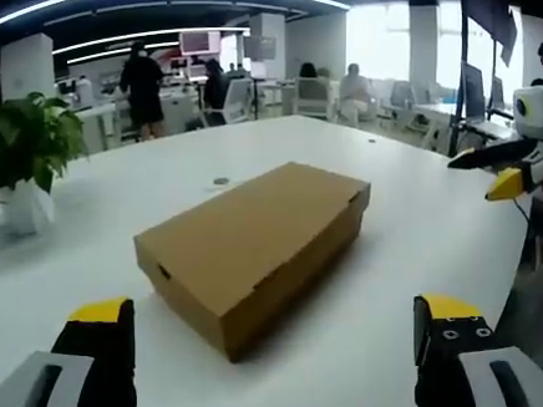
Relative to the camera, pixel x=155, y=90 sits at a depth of 2.44m.
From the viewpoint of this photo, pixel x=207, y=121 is 2.84m away.
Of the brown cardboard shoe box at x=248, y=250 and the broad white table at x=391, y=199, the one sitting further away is the broad white table.
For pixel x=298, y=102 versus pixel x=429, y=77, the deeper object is pixel x=429, y=77.
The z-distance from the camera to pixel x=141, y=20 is 4.35m.
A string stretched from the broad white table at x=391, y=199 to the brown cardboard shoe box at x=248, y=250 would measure 0.38m.
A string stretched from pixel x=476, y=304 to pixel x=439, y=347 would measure 0.30m.
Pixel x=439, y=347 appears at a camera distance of 0.06m.
